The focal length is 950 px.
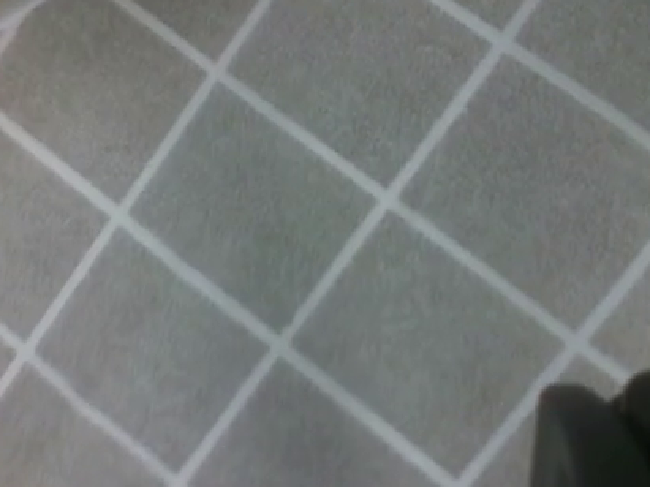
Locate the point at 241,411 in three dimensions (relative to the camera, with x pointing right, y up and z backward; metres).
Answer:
(-0.019, -0.039, -0.218)

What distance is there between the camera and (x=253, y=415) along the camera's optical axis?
0.218 m

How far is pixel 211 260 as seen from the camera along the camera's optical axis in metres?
0.221

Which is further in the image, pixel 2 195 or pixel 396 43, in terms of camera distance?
pixel 2 195

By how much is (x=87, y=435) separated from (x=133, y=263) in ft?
0.142

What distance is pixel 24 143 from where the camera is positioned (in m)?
0.234

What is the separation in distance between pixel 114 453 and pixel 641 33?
0.492 ft

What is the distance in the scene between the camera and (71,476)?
22.8 centimetres

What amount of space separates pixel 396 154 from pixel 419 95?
14 millimetres

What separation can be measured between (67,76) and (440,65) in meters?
0.090

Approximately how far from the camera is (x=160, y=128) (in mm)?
225

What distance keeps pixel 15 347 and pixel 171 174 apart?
5.8 cm

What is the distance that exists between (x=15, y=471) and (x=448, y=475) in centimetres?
10.6

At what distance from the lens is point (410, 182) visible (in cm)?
21.1

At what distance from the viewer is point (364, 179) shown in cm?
21.3

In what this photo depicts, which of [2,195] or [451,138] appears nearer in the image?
[451,138]

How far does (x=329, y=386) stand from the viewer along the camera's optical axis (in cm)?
21.4

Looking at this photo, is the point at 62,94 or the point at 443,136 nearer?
the point at 443,136

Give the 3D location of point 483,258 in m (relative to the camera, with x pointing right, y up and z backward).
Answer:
(0.034, -0.003, -0.207)

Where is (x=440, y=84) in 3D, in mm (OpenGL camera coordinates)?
(25, 35, -210)

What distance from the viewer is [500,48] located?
20.7 centimetres
